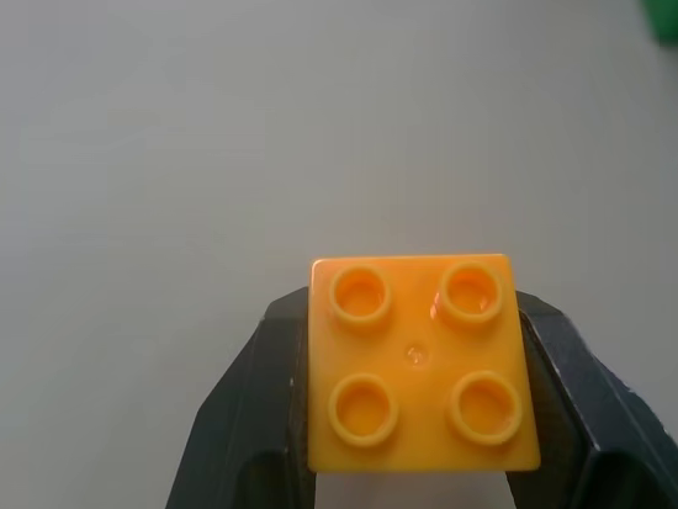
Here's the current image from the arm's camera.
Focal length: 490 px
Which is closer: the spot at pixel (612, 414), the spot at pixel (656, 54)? The closer one is the spot at pixel (612, 414).
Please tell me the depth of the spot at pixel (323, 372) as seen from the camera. It's roughly 74 mm from the lens.
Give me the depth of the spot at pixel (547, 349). Roughly 71 mm.
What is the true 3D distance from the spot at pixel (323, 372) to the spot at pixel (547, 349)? That's roughly 34 mm.
